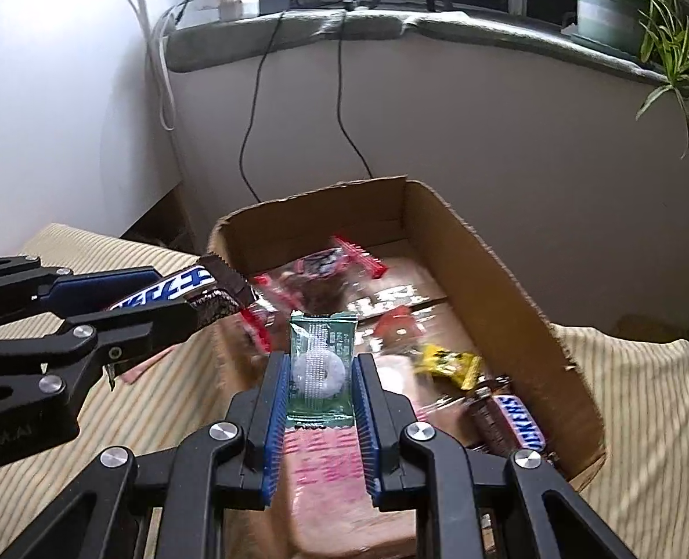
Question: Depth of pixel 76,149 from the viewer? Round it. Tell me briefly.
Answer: Along the camera's viewing axis, pixel 76,149 is 0.42m out.

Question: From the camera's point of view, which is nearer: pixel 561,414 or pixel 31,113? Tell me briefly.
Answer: Weighing pixel 561,414 against pixel 31,113 for camera distance, the nearer is pixel 561,414.

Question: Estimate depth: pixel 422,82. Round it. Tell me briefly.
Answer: Measured from the camera, pixel 422,82 is 0.42m away.

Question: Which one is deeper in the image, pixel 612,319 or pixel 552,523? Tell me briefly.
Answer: Comparing pixel 552,523 with pixel 612,319, the object at greater depth is pixel 612,319.

